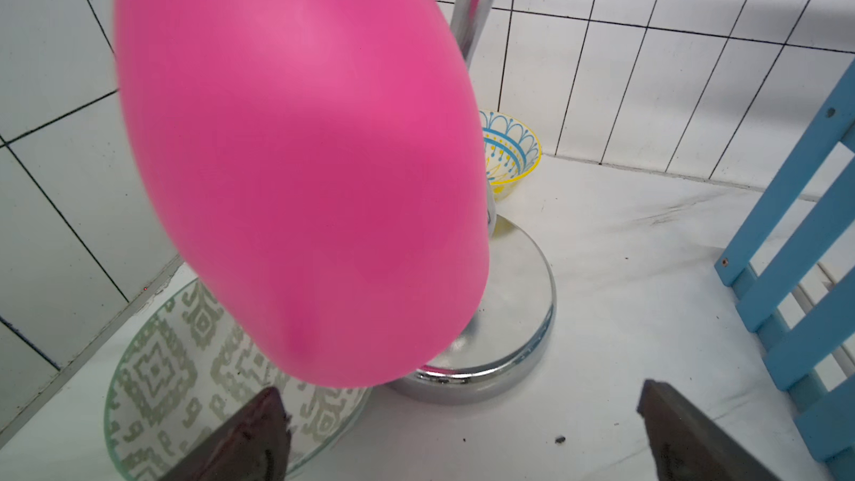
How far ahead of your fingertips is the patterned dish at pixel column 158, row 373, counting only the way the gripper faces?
5.2 cm
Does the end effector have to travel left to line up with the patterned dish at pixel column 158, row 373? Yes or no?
yes
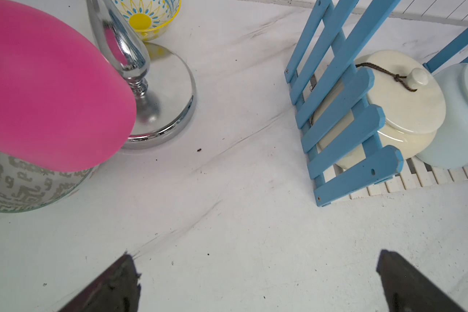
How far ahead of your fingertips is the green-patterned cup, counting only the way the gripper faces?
13.2 cm
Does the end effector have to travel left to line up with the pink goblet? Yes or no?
yes
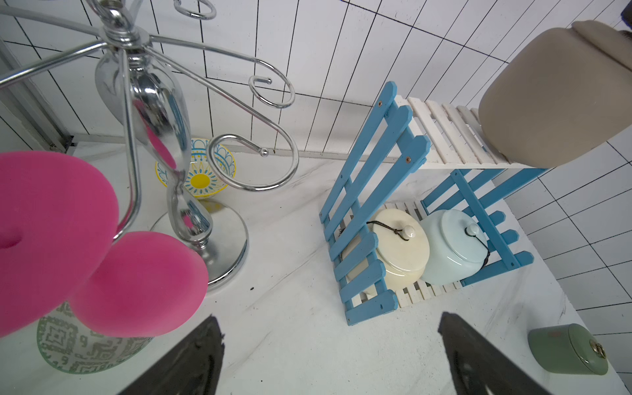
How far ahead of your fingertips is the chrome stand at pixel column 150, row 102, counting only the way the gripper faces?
10.2 cm
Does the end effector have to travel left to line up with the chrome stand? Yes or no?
yes
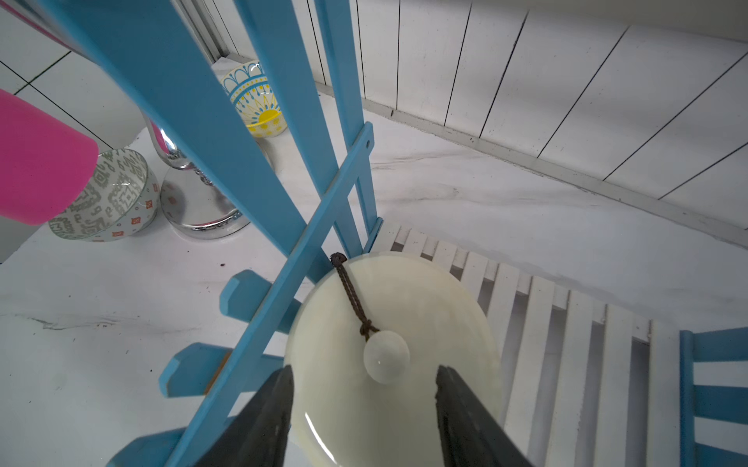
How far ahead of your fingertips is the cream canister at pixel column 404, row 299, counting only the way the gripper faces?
4.4 cm
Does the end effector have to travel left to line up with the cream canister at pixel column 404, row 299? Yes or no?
no
